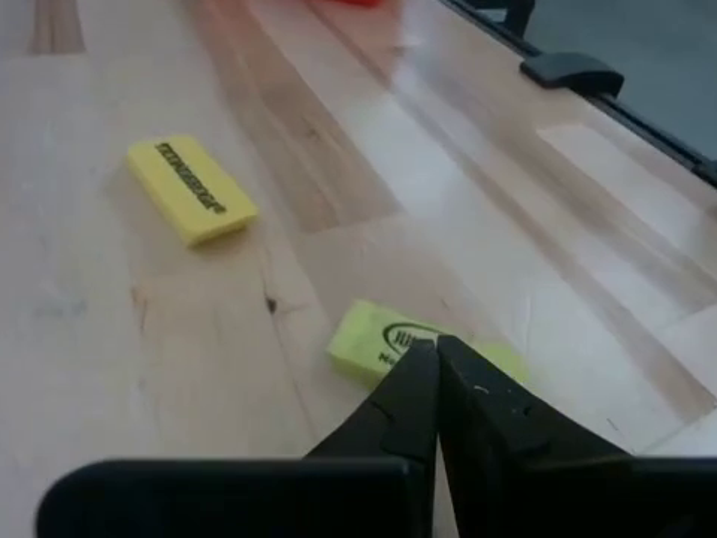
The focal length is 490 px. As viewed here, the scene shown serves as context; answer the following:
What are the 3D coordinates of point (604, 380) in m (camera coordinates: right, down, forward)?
(0.069, 0.031, 0.129)

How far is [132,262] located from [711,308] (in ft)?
0.607

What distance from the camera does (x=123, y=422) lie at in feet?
0.367

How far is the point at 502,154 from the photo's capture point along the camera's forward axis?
0.209 m

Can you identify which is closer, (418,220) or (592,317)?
(592,317)

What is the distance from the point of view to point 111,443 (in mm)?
108

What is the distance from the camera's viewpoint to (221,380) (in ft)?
0.397

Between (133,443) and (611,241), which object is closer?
(133,443)

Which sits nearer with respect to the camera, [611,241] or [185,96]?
[611,241]

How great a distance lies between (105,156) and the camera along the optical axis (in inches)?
7.17

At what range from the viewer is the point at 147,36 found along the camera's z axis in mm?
259

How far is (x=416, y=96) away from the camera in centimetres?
24.1

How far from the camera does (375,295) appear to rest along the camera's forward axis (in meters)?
0.145

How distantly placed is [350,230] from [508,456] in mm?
114

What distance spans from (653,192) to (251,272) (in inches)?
6.73

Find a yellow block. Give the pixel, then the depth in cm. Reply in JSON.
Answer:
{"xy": [190, 190], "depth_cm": 15.4}

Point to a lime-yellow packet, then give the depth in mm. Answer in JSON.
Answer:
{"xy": [389, 342], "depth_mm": 125}

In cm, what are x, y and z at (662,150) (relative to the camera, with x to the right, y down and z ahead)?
(14.9, -5.8, 22.5)

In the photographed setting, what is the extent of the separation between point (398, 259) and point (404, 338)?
0.038 metres
